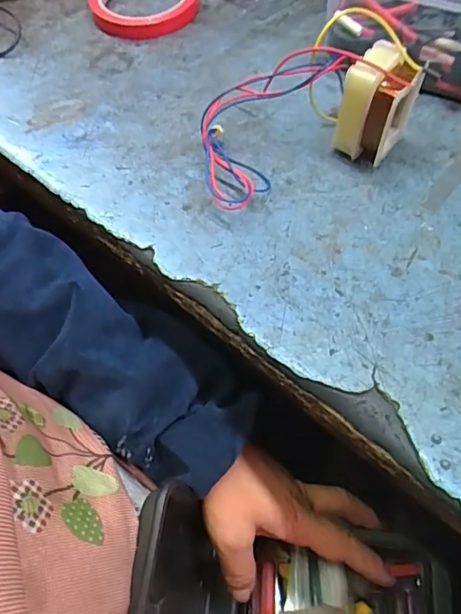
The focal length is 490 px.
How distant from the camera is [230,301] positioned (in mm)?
283

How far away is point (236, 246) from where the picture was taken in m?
0.307

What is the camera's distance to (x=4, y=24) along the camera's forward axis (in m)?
0.459

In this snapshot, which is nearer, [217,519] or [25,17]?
[217,519]

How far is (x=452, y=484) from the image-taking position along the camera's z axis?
8.98 inches

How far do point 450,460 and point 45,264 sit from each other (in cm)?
26.7

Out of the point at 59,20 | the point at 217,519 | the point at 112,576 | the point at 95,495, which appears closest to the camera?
the point at 112,576

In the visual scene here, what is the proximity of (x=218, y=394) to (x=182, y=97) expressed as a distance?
0.234 meters

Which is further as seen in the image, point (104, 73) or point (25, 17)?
point (25, 17)

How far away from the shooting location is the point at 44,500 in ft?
0.778

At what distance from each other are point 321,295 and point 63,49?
1.098ft

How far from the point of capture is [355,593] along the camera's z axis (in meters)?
0.361

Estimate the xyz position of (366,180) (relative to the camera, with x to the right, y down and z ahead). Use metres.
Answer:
(0.091, -0.085, 0.339)

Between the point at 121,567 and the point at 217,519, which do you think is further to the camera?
the point at 217,519

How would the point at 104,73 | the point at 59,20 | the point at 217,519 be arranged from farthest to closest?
the point at 59,20, the point at 104,73, the point at 217,519

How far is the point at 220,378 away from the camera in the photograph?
13.64 inches

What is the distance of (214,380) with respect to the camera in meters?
0.343

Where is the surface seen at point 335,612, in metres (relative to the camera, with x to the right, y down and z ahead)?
(0.075, 0.220, 0.345)

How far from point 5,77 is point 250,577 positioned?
1.457 ft

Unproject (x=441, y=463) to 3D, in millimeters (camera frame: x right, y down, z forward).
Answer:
(100, 74, 233)

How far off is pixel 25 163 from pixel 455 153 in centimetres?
30.6

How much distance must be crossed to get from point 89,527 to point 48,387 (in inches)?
4.20

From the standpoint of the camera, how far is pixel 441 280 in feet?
0.956
